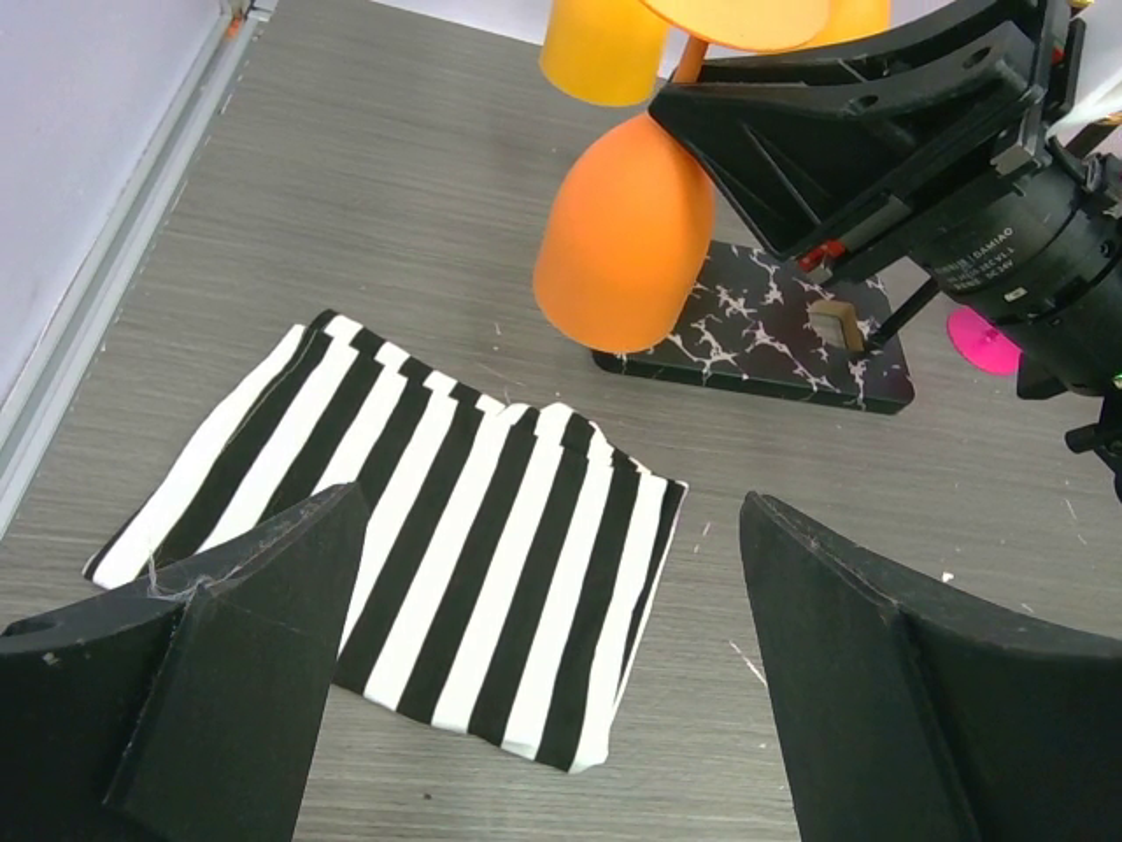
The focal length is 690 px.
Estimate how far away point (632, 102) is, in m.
0.461
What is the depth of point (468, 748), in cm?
36.1
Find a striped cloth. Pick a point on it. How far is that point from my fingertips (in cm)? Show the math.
Where the fingertips would meet: at (551, 502), depth ≈ 14.9 cm
Striped cloth: at (519, 535), depth ≈ 41.8 cm
Ahead = object depth − fingertip depth = 41.8 − 14.9 = 26.9 cm
Right of the fingertips ≈ -2.3 cm
Down from the fingertips ≈ 5.1 cm
Total distance = √(ahead² + right² + down²) = √(26.9² + (-2.3)² + 5.1²) = 27.5 cm
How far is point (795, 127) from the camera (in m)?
0.237
